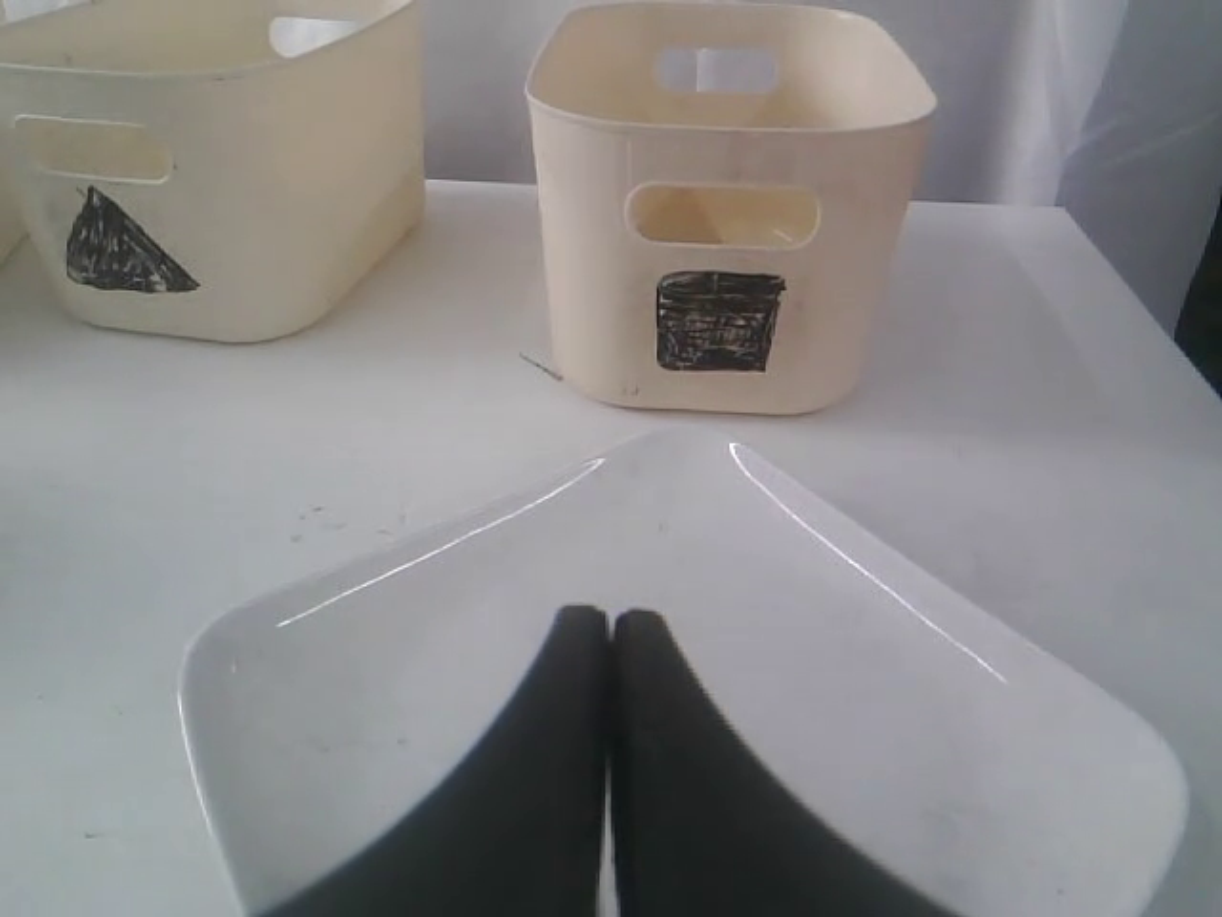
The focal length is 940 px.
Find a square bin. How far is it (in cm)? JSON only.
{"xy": [594, 287], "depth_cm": 41.6}
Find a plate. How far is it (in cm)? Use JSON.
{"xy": [384, 652], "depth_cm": 33.9}
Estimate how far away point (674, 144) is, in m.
0.358
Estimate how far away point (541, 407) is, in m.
0.472
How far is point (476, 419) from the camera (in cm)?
46.4
